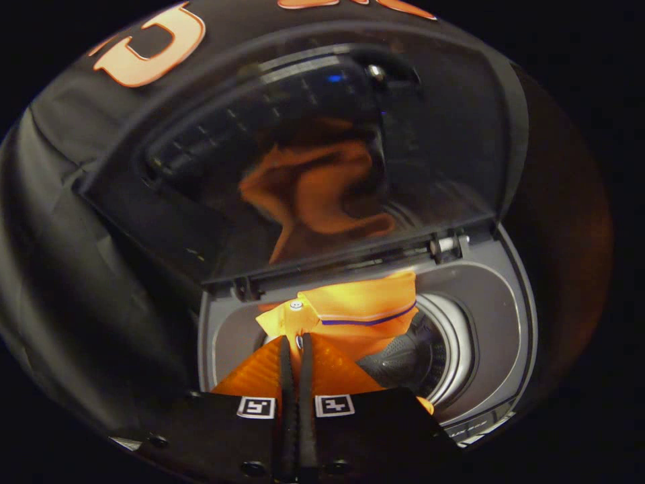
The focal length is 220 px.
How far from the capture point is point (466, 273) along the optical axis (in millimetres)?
206

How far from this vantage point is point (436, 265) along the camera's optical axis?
0.710 feet

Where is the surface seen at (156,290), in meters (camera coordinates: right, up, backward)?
(-0.529, -0.178, -0.527)

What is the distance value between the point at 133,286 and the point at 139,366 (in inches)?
11.18

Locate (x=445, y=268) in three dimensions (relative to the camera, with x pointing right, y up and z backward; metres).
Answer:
(0.138, -0.033, -0.212)

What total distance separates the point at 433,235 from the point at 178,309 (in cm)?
73.3

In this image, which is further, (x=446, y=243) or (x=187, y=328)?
(x=187, y=328)

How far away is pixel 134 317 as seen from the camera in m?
0.40

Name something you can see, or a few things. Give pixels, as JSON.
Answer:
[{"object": "open washing machine", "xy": [492, 316]}, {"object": "orange shirt", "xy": [357, 313]}]

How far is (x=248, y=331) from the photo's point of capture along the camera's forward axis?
27.3 cm

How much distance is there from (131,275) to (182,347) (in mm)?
299

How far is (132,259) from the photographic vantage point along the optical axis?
1.554 ft

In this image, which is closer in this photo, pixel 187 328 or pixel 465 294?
pixel 465 294

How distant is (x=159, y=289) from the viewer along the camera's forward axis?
0.54m

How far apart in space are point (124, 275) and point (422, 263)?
2.369 feet

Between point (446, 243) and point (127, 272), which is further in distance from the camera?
point (127, 272)

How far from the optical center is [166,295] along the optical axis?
0.55 metres

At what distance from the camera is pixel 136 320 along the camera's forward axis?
400 mm
